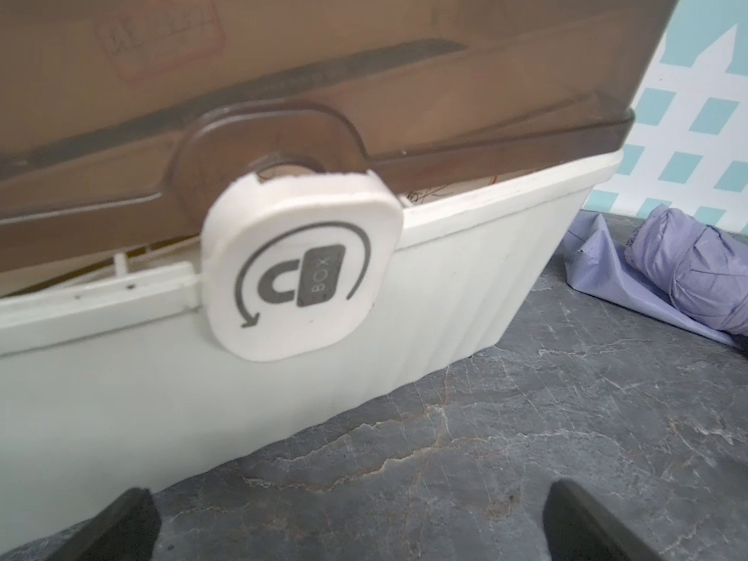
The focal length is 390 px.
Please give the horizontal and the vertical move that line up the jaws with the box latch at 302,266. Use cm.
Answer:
left by 1.0cm, then up by 5.3cm
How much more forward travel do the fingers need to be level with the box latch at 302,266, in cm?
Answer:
approximately 1.9cm
